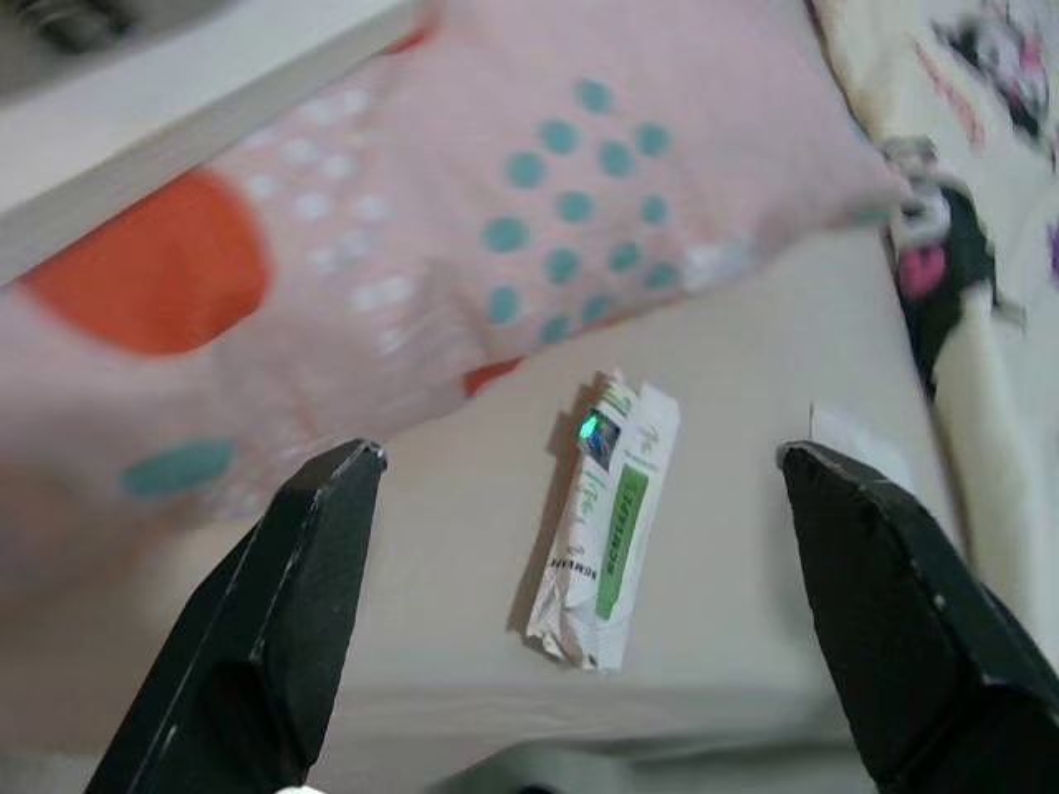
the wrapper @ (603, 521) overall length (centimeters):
16
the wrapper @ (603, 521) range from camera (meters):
0.34
